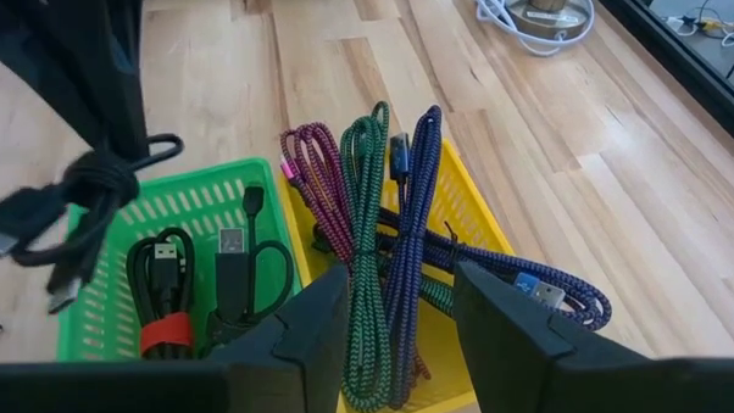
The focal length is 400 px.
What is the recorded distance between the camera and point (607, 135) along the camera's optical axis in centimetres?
35.0

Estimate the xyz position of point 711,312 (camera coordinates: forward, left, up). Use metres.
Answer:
(0.261, -0.231, -0.071)

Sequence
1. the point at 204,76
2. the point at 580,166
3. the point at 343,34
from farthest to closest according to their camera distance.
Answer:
the point at 343,34 → the point at 204,76 → the point at 580,166

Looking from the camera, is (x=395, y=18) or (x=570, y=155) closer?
(x=570, y=155)

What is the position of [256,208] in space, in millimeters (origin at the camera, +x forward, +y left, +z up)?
(231, 65, -2)

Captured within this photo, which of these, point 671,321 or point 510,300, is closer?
point 510,300

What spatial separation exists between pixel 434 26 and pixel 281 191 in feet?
0.995

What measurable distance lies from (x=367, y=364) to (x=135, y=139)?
0.137 m

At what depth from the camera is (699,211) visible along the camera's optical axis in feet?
1.007

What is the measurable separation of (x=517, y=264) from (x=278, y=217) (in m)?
0.129

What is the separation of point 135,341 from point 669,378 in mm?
259

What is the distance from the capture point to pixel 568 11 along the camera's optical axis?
1.413 ft

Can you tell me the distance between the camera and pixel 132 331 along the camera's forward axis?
22.9 centimetres

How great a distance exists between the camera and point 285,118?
1.134 feet

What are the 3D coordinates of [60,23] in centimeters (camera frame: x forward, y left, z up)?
(13.1, 10.2, 6.1)

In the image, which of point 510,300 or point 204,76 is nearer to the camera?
point 510,300

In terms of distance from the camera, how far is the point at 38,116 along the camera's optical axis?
33.7 cm

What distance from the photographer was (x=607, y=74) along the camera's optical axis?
1.302ft

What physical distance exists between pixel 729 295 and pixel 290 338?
336 mm

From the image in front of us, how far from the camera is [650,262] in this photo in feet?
0.921

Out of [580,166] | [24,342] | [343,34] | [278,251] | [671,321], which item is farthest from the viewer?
[343,34]

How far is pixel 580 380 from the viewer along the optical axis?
0.178 feet

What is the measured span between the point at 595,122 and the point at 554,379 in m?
0.363
